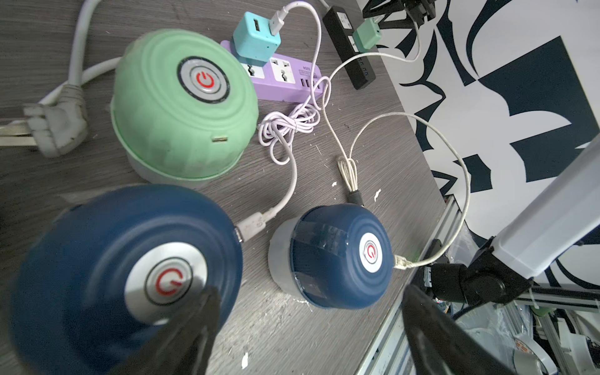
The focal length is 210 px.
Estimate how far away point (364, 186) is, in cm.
38.4
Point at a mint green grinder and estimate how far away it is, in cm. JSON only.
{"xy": [168, 129], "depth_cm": 11.3}
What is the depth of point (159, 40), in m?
0.116
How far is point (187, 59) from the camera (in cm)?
12.2
